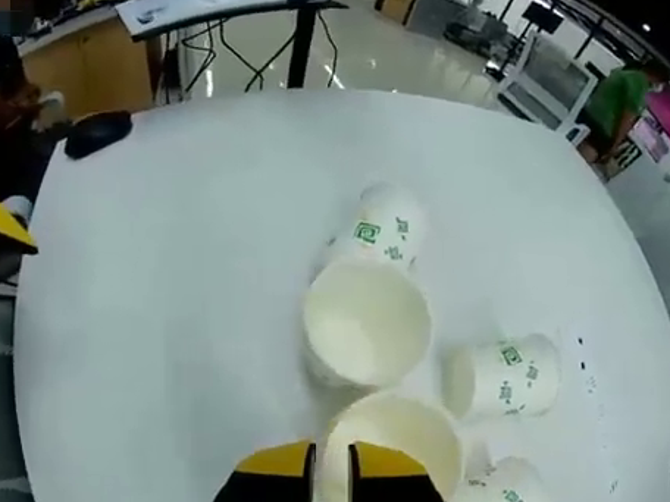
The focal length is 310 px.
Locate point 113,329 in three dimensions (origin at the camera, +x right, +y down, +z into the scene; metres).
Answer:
(-0.178, 0.057, 0.196)

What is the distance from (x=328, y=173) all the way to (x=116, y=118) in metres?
0.29

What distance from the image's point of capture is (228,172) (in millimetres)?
310

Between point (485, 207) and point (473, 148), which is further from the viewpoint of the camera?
point (473, 148)

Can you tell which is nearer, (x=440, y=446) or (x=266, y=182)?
(x=440, y=446)

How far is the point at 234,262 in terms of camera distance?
25.4 centimetres

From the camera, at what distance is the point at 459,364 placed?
0.21 metres

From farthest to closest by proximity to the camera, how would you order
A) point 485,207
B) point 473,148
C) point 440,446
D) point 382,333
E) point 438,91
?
point 438,91, point 473,148, point 485,207, point 382,333, point 440,446

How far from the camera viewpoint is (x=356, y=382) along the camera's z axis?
14.1cm

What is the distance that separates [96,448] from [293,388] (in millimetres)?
167

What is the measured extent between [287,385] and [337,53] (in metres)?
2.88

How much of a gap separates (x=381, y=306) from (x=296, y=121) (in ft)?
1.01

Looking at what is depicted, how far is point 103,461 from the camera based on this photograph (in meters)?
0.14

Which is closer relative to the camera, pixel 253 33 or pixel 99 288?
pixel 99 288

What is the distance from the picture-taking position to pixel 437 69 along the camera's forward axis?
2779 mm

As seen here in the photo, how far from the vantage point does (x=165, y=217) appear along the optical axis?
10.37 inches

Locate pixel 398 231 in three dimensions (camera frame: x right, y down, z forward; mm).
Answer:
(47, -15, 224)

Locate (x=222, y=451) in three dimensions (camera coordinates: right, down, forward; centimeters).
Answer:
(-7.8, 13.6, 17.0)

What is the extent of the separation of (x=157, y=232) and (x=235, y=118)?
0.20 meters

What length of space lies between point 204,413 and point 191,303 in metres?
0.09

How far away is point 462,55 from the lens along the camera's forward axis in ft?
11.91

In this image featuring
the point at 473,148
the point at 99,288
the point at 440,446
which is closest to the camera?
the point at 440,446

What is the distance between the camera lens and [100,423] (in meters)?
0.15
